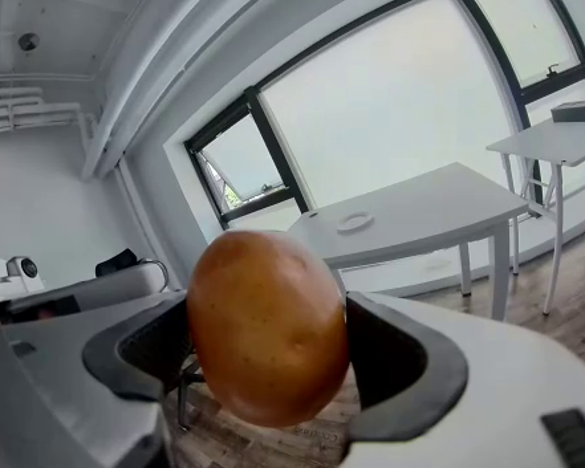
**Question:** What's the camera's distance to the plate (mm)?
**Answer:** 788

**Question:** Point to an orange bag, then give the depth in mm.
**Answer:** no orange bag in view

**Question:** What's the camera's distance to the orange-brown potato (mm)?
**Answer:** 74

